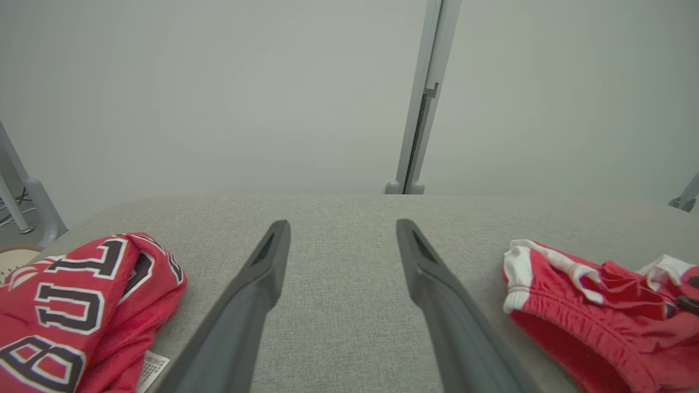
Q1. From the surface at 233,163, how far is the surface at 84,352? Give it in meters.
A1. 0.608 m.

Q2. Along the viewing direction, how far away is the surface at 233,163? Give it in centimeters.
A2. 69.4 cm.

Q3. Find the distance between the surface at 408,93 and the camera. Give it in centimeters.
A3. 64.5 cm.

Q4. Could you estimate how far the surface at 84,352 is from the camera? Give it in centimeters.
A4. 14.1 cm.

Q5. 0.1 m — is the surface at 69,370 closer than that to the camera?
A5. No.

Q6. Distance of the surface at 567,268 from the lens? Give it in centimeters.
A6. 18.7 cm.

